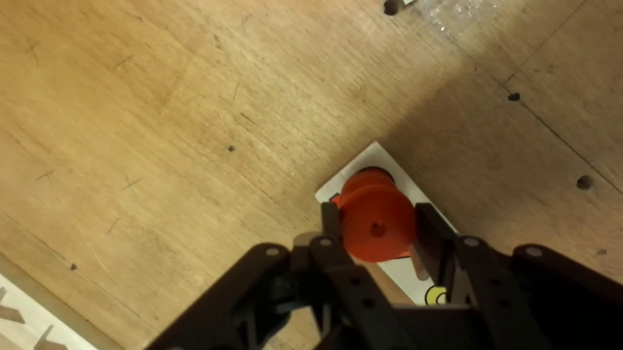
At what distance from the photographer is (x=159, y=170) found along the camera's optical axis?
0.255 metres

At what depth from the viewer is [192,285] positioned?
0.277 meters

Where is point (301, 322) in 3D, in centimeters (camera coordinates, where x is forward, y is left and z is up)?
(27.3, 0.9, -11.1)

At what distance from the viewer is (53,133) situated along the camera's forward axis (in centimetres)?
25.9

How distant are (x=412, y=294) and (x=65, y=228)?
26.8 cm

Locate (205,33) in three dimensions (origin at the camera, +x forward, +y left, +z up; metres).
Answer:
(0.227, 0.069, 0.091)

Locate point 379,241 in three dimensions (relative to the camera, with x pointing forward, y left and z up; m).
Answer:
(0.162, -0.030, -0.029)

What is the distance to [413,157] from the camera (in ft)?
0.753

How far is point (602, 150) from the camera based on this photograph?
0.701 ft

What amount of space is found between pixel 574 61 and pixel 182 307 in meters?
0.315

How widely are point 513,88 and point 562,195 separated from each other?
0.075 m

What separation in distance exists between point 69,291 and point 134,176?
12.4 centimetres

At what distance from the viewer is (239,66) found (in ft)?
0.751

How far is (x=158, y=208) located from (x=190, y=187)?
32 millimetres

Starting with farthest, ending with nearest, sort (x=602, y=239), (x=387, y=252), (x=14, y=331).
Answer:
(x=14, y=331)
(x=602, y=239)
(x=387, y=252)

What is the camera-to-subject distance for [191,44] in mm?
229

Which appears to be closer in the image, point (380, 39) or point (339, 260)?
point (339, 260)

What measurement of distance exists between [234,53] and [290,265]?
6.26 inches

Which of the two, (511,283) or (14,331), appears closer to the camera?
(511,283)

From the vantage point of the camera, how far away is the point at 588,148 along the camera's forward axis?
0.703ft

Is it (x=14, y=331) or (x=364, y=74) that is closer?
(x=364, y=74)

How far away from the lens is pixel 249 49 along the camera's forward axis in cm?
22.6

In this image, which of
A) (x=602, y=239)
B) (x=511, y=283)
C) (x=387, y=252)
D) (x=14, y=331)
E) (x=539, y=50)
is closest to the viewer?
(x=511, y=283)
